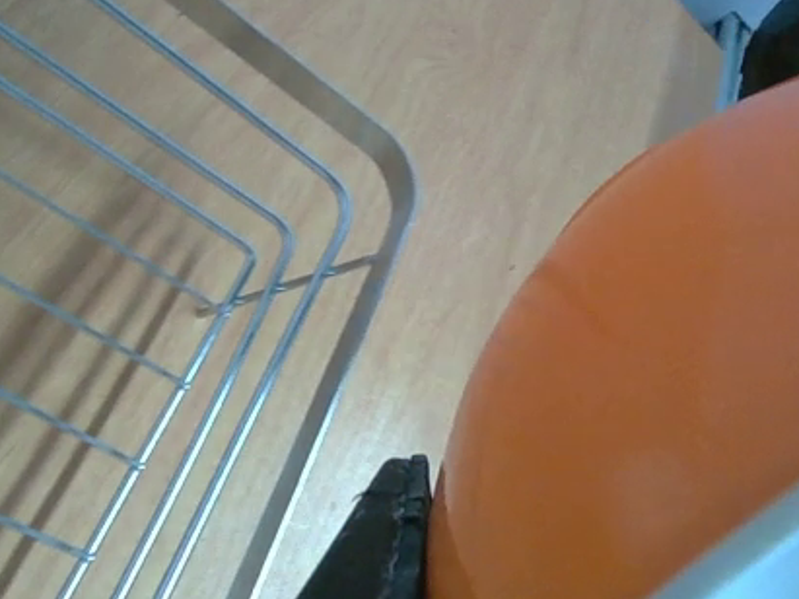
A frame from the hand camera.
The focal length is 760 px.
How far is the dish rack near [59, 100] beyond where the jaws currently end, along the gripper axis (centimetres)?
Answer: 21.4 cm.
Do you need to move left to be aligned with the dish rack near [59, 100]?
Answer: Yes.
